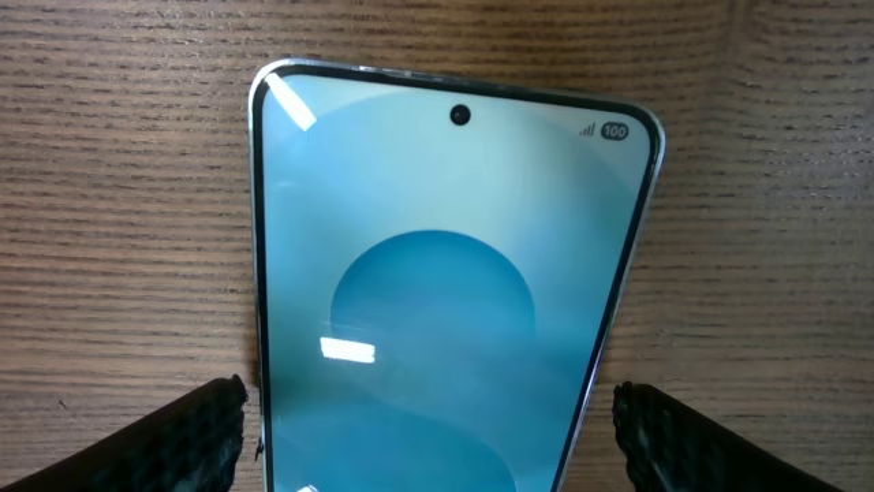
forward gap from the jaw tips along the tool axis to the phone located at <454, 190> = 0.7 centimeters.
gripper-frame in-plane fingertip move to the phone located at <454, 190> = 0.4 centimeters to the right / 4.6 centimeters up.
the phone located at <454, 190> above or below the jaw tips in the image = Above.
